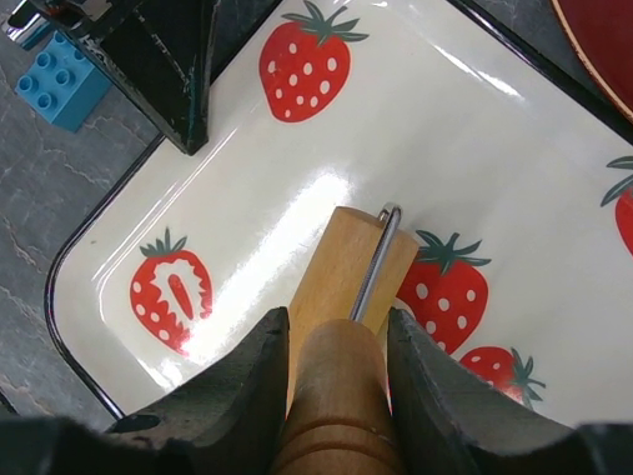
(1) Estimate how far the surface at [619, 44] lies from the surface at [0, 198] in the physical scene. A rough figure will do.
Solution: 34 cm.
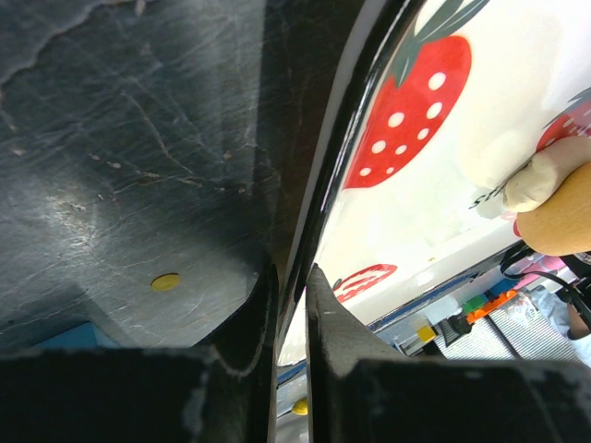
(2) Estimate how far the surface at [211, 423] lies from the surface at [66, 183] in the physical scene. A rough figure will do.
Solution: 5 cm.
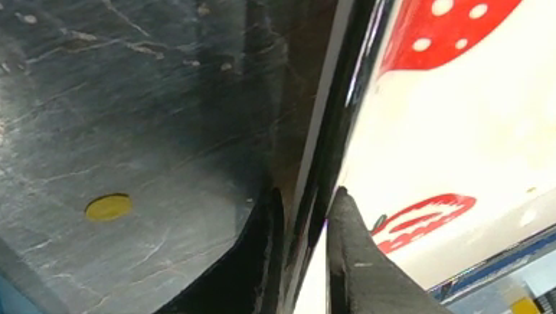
(3) Estimate how far the surface at [293, 65] lies from the surface at [120, 136] in the physical scene. A rough figure will do.
Solution: 3 cm.
